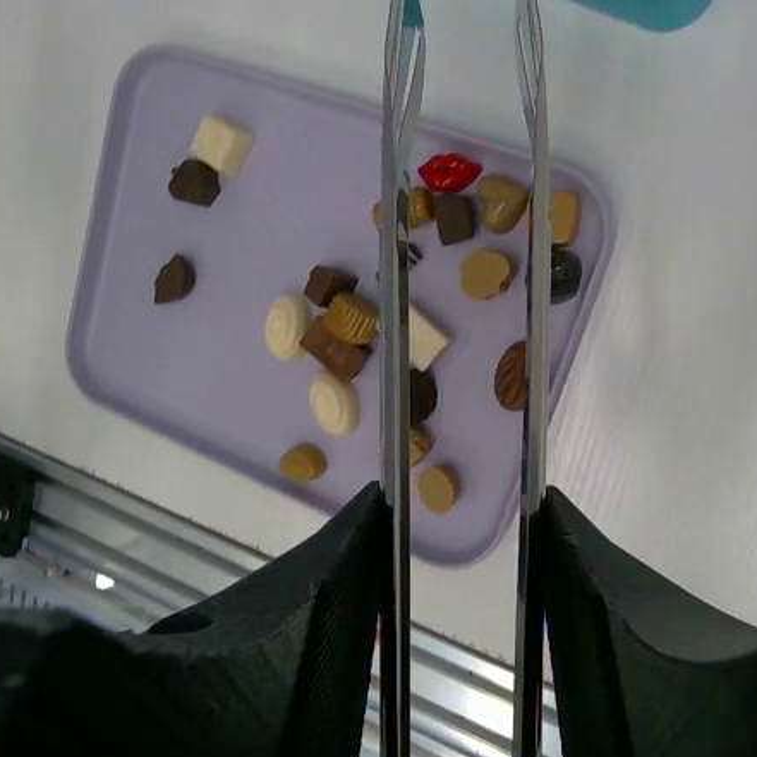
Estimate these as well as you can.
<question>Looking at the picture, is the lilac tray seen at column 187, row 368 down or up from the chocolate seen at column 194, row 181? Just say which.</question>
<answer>down</answer>
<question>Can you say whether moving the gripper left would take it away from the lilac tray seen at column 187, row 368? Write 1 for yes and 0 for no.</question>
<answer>0</answer>
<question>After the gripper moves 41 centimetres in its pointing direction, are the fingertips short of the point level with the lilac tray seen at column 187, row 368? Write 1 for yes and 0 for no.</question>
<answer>0</answer>
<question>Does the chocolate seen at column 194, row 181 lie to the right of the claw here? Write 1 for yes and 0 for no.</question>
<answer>0</answer>
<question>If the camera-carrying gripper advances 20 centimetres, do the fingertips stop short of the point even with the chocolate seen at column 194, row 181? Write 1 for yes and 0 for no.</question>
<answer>1</answer>
